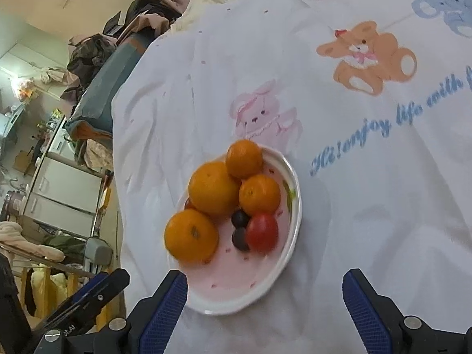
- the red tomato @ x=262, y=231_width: 3.1cm
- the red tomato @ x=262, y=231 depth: 23.7cm
